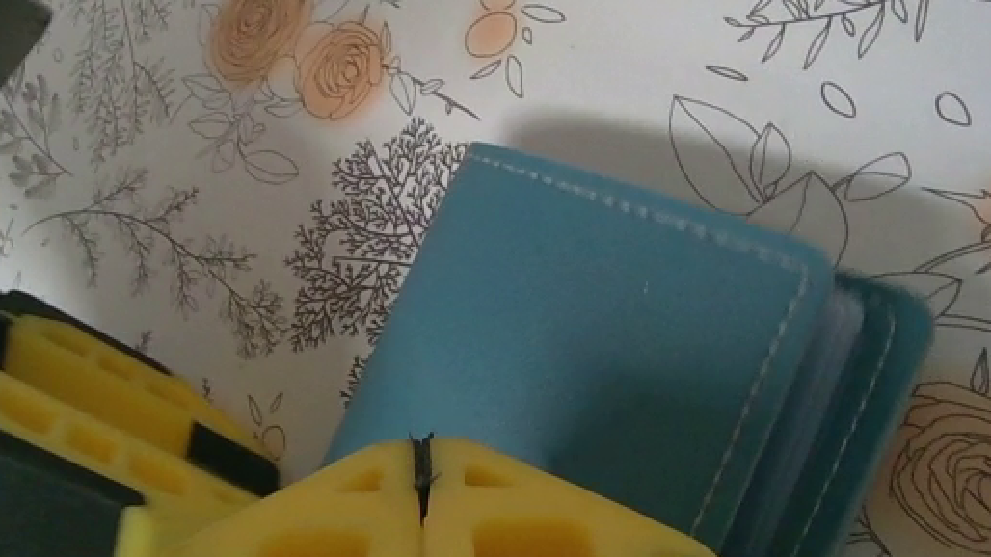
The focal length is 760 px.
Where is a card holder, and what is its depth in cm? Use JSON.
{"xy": [635, 342], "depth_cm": 10.1}
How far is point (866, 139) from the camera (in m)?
0.118
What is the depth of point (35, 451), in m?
0.106
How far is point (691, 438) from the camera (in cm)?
9.5
